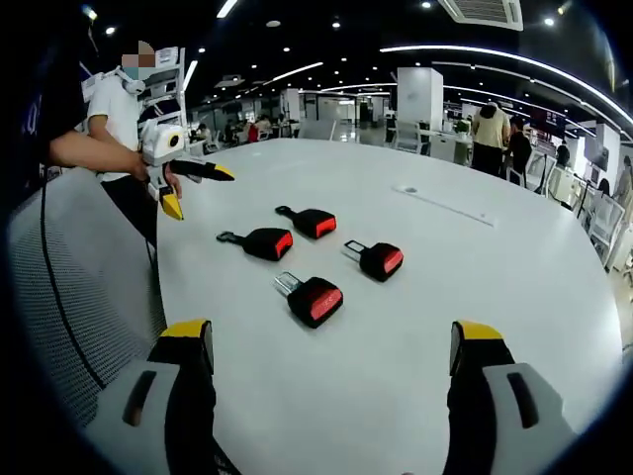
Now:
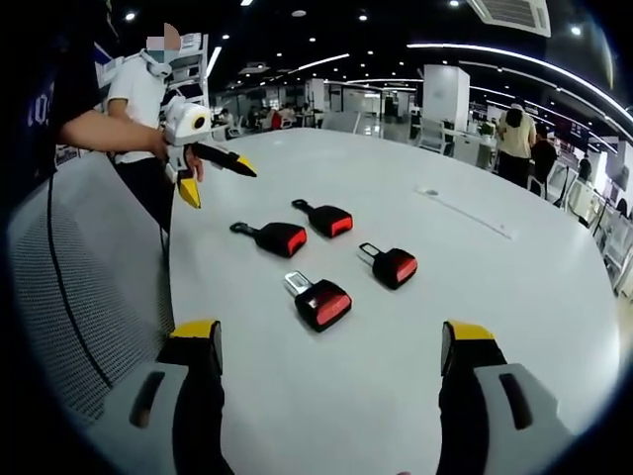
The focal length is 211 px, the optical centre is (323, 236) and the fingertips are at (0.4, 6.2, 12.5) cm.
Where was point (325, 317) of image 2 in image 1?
[318, 312]
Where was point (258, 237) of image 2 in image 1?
[245, 244]
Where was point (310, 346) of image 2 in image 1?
[305, 344]
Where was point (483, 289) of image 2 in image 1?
[470, 276]
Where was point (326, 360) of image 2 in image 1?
[322, 356]
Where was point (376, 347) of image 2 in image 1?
[371, 338]
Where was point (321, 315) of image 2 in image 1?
[315, 310]
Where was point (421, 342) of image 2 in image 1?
[416, 330]
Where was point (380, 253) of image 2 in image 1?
[365, 249]
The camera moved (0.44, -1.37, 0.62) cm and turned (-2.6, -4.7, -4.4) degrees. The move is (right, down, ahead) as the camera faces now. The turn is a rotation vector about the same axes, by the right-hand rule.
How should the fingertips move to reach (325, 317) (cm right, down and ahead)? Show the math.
Match in image 1: (318, 312)
Lens distortion: small
With the camera's turn undone = (318, 312) rotated by (2.6, 4.7, 4.4) degrees = (330, 301)
Disparity in y = 301 - 317 = -16 px
Pixels from centre = 301 - 236 = 65 px
Depth = (focal length × move down - pixels from centre × move ahead) / disparity = (211 × (-1.37) - 65 × 0.62) / (-16) = (-289.07 - 40.3) / (-16) = -329.37 / (-16) = 20.6 cm
Right of the camera ≈ 0.1 cm
Down from the camera ≈ 8.4 cm
From the fingertips = (right, down, depth) - fingertips = (0.1, 8.4, 20.6) - (0.4, 6.2, 12.5) = (-0.3, 2.2, 8.1) cm
Between the fingers? no
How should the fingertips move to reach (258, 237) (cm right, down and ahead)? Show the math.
Match in image 1: (245, 244)
Lens distortion: too large to triangulate
Estimated depth ≈ 31.7 cm
Right of the camera ≈ -10.2 cm
Down from the camera ≈ 0.2 cm
From the fingertips = (right, down, depth) - fingertips = (-10.2, 0.2, 31.7) - (0.4, 6.2, 12.5) = (-10.6, -6.0, 19.2) cm
Between the fingers? no
